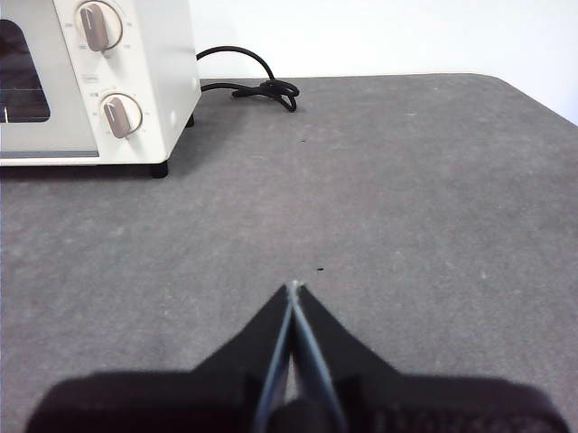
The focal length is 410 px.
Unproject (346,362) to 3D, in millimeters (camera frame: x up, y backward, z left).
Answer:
(-30, -83, -10)

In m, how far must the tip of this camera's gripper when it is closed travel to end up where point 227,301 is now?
0.17

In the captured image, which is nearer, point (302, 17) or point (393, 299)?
point (393, 299)

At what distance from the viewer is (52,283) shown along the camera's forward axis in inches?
11.91

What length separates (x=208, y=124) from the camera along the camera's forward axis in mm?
560

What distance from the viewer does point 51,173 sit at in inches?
17.33

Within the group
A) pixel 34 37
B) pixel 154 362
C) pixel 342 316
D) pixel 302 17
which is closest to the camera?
pixel 154 362

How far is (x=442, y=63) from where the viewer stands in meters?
0.75

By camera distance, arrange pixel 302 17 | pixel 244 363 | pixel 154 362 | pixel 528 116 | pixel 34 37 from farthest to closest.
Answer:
1. pixel 302 17
2. pixel 528 116
3. pixel 34 37
4. pixel 154 362
5. pixel 244 363

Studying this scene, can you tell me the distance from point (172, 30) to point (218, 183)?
16.6 cm

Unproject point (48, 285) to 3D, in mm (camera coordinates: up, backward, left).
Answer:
(-52, -301, 182)

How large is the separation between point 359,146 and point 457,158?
0.11 metres

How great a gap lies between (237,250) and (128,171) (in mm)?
191

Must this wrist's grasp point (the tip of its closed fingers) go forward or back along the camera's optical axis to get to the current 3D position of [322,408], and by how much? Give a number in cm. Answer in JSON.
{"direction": "back", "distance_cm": 5.2}

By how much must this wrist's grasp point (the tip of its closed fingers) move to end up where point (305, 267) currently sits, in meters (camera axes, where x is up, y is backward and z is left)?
(-0.015, -0.185, -0.007)

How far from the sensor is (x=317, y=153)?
488mm

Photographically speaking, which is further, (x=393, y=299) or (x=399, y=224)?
(x=399, y=224)

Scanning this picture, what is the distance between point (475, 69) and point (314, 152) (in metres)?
0.45

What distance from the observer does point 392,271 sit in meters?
0.32

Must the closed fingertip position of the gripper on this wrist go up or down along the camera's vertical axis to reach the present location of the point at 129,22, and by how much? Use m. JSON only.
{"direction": "up", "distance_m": 0.182}

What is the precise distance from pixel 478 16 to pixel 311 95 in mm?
323

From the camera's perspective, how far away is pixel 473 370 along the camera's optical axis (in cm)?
24.4

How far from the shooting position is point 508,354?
0.25 meters

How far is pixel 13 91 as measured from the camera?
36.3 cm

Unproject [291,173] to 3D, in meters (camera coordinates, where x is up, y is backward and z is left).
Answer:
(0.046, -0.446, 0.006)

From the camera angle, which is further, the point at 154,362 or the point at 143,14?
the point at 143,14

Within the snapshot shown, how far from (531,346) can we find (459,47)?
0.63m
